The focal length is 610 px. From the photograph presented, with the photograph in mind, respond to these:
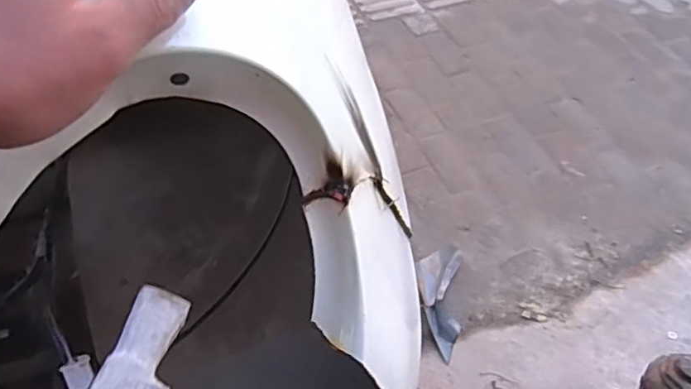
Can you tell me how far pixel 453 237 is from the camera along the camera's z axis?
4.367 feet

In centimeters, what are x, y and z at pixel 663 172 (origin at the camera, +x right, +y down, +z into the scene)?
(78.6, -5.4, 148.2)

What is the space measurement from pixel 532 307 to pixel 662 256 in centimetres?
34.4

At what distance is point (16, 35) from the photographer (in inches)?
9.08

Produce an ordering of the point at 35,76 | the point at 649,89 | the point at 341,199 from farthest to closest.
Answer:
the point at 649,89, the point at 341,199, the point at 35,76

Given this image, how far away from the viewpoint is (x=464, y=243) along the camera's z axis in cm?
132.7

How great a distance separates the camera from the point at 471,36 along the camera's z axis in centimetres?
181.4

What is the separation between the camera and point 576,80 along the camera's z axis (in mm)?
1680

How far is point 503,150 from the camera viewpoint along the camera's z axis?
1.505m

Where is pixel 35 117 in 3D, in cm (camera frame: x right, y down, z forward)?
(-12.1, -3.0, 24.1)

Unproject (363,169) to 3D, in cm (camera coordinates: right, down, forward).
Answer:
(1.3, -1.8, 42.4)

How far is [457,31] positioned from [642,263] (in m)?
0.884

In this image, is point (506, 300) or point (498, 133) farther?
point (498, 133)

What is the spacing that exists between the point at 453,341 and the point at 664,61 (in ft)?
3.722

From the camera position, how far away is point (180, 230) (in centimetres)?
62.1

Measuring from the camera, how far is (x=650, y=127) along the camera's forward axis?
157.5 centimetres

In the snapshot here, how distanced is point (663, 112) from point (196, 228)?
4.698ft

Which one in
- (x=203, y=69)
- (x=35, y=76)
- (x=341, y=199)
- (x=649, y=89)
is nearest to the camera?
(x=35, y=76)

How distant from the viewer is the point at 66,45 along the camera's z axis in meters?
0.238

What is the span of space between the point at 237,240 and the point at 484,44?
1359 mm

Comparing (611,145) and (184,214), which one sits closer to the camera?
(184,214)

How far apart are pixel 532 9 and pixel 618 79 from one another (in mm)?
385

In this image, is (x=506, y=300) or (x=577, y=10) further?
(x=577, y=10)
